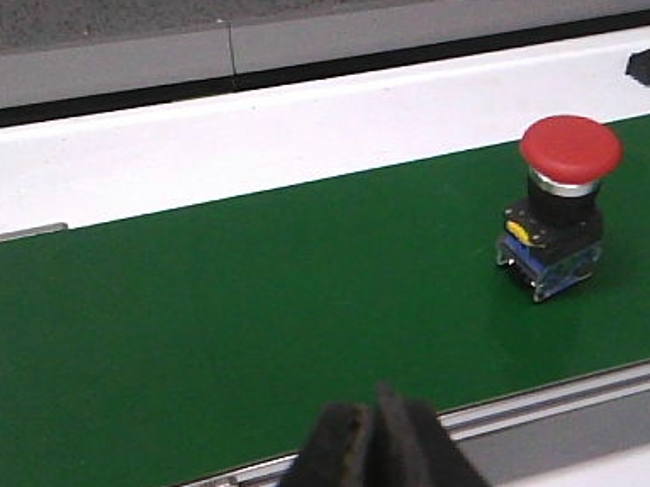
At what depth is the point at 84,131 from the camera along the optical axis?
571 millimetres

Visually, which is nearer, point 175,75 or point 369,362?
point 369,362

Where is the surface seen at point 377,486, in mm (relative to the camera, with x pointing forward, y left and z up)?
(112, -7, -33)

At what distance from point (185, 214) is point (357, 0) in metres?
0.237

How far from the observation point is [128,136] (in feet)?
1.858

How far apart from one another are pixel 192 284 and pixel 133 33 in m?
0.243

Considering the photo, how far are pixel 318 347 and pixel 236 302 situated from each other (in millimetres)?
44

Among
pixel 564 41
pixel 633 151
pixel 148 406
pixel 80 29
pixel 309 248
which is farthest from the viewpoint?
pixel 564 41

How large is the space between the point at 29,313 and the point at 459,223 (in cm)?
19.8

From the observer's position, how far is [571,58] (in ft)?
2.003

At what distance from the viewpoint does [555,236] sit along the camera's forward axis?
1.096 feet

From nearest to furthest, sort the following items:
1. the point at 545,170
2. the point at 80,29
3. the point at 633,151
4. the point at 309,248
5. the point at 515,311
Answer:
the point at 545,170 < the point at 515,311 < the point at 309,248 < the point at 633,151 < the point at 80,29

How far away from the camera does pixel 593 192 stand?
1.043ft

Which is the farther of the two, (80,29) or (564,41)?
(564,41)

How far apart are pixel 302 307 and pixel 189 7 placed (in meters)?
0.267

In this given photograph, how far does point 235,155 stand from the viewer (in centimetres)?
54.9

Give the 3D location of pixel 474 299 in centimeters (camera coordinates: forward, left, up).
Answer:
(36.2, -6.6, -2.5)

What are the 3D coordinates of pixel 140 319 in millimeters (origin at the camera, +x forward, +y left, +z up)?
(364, 80, -33)

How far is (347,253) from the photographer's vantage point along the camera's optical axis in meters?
0.386

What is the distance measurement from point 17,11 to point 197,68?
0.119 m

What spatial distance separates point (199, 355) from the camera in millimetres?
349

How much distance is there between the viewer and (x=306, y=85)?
0.599m

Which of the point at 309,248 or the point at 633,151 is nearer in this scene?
the point at 309,248
